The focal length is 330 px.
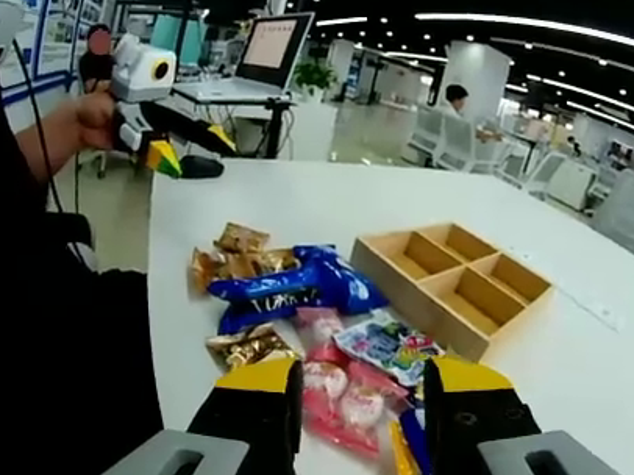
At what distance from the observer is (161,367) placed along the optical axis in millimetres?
233

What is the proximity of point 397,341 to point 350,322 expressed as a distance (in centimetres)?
5.7

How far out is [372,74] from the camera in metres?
4.85

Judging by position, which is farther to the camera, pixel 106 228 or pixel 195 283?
pixel 106 228

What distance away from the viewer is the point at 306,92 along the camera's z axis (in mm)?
2125

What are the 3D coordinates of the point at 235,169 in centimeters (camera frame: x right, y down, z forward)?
(-17.6, -14.0, 67.5)

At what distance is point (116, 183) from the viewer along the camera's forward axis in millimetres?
2279

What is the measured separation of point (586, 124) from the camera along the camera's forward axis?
4024mm

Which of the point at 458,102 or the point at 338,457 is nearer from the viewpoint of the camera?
the point at 338,457

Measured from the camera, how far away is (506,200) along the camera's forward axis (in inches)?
34.33

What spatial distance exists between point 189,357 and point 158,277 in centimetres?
11.7

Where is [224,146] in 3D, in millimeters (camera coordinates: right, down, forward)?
(-117, -109, 384)

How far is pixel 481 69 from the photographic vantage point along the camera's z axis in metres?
4.24

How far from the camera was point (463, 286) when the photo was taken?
38.1cm

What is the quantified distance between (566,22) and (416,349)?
4.53m

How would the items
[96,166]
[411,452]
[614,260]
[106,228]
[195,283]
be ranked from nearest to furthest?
[411,452] < [195,283] < [614,260] < [106,228] < [96,166]

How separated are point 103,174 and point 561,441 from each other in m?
3.04

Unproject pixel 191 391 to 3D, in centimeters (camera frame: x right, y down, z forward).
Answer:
(-9.9, 11.8, 22.1)

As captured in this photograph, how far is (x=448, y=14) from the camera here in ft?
12.89

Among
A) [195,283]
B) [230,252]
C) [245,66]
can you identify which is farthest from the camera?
[245,66]

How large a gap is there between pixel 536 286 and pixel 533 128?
3619 millimetres

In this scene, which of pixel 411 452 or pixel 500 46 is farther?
pixel 500 46

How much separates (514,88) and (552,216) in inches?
198.94
